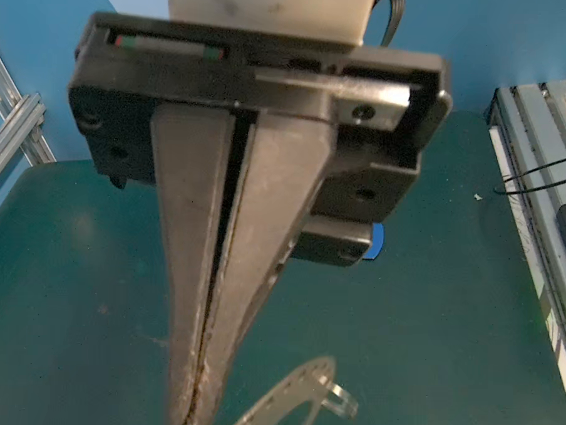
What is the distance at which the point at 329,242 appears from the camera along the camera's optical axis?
0.478 ft

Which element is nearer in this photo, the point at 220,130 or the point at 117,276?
the point at 220,130

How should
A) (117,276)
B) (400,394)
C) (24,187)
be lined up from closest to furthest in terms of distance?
(400,394)
(117,276)
(24,187)

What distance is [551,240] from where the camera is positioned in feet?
1.58

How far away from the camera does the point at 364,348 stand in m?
0.41

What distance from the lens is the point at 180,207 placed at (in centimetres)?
10.2

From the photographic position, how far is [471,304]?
43.6 cm

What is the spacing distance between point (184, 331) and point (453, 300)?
393 mm

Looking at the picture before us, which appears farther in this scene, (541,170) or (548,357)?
(541,170)

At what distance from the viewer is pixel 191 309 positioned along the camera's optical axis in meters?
0.10

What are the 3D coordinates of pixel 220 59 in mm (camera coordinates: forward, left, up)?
(114, 17, 36)

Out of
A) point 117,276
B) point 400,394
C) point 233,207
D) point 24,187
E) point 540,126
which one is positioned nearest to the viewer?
point 233,207

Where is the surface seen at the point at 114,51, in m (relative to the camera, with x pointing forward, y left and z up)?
(0.110, 0.045, 0.039)

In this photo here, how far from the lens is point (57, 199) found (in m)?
0.62

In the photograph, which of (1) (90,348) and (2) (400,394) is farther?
(1) (90,348)

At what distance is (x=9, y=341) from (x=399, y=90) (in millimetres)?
502

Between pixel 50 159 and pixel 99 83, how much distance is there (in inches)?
28.26

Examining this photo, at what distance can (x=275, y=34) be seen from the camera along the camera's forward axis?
122 millimetres

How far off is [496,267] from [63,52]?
0.61m

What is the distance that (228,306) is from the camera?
0.10 metres

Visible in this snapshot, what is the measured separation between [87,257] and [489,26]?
55.8cm

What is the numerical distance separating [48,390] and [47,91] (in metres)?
0.47

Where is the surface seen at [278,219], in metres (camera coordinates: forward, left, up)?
(0.102, 0.002, -0.002)
